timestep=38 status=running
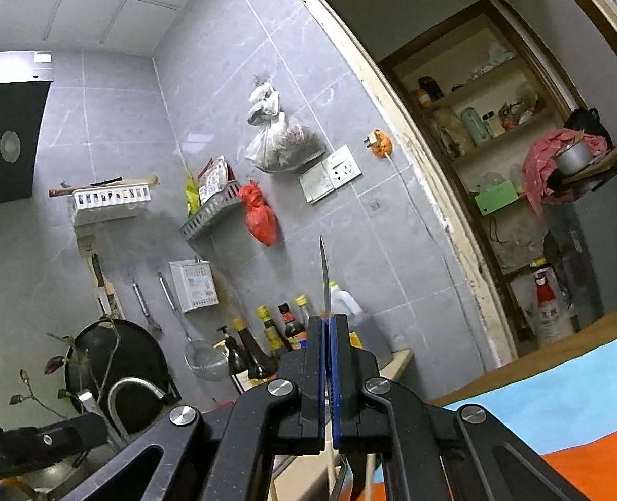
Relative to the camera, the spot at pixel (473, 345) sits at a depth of 0.665 meters.
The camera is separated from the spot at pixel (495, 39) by 1.387 meters.
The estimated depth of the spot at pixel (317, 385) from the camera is 0.080 meters.
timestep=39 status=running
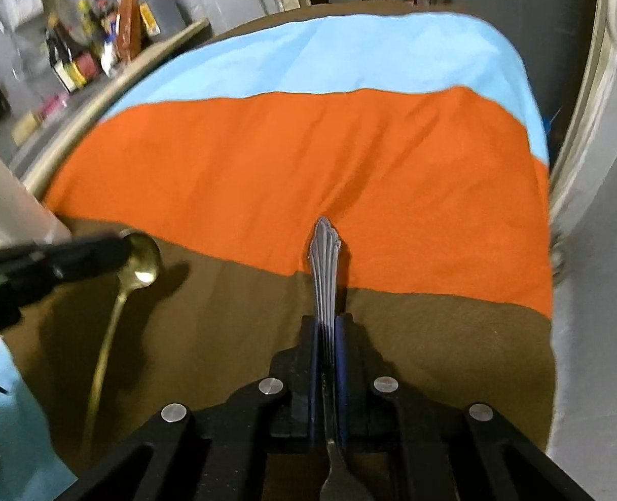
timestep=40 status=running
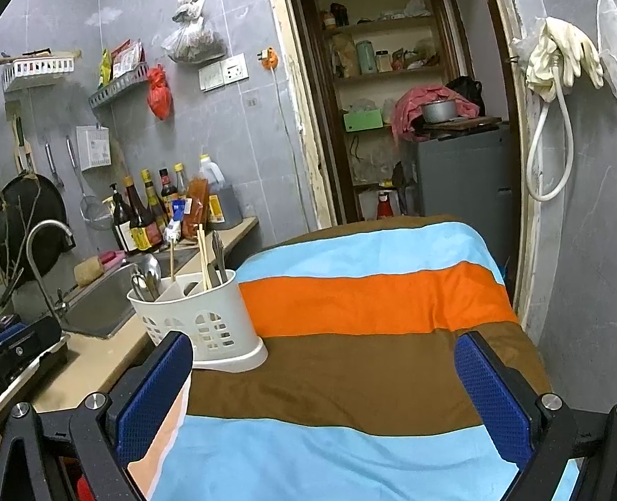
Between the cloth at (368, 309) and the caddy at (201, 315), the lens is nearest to the caddy.
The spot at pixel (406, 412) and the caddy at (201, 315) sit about 0.261 meters from each other.
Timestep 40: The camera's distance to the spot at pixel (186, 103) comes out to 0.920 meters.
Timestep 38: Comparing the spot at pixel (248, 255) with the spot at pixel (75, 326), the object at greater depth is the spot at pixel (248, 255).
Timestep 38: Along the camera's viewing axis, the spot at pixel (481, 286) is 0.642 meters out.
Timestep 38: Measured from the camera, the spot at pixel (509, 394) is 0.331 meters away.
